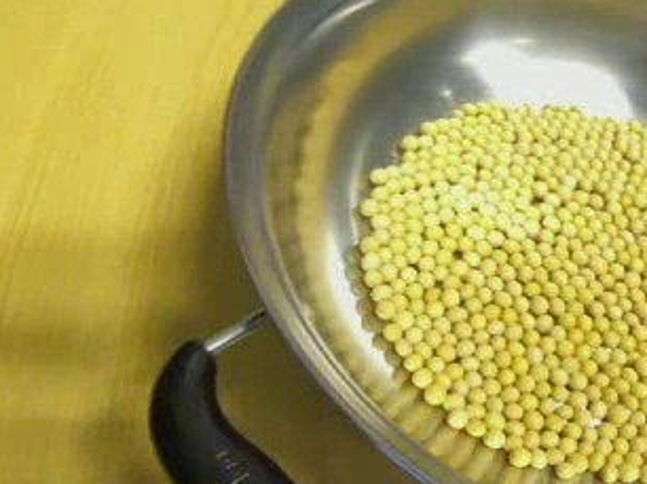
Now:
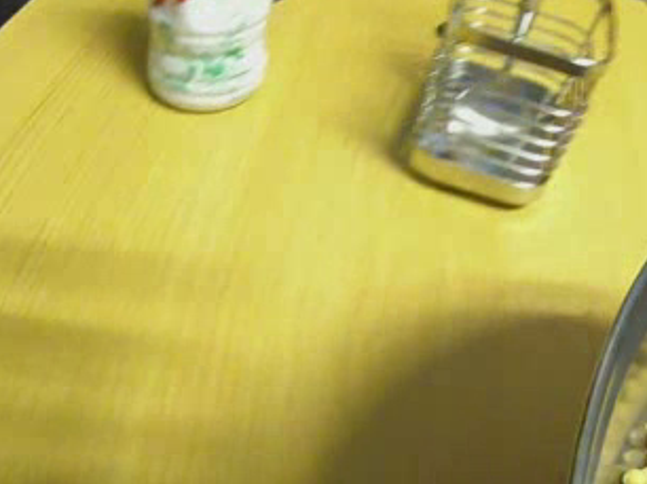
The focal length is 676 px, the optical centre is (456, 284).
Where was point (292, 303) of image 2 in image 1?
[162, 41]
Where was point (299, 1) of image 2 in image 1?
out of view
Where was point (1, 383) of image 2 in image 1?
out of view
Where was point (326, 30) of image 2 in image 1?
out of view
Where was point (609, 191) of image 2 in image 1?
out of view
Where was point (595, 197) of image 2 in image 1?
out of view
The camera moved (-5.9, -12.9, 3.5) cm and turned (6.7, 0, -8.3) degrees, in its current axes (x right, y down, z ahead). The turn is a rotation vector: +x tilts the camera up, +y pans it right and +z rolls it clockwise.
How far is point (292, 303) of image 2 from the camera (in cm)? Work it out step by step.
Match in image 1: (162, 41)
Lens distortion: too large to triangulate
Estimated depth ≈ 27.1 cm
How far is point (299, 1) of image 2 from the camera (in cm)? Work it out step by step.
Match in image 1: out of view, so can't triangulate
Estimated depth ≈ 41.8 cm
